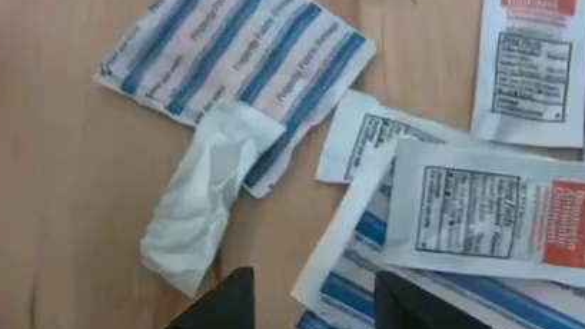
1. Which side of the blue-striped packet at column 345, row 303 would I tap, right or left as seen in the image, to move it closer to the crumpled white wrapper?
right
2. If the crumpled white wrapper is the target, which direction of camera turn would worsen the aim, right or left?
right
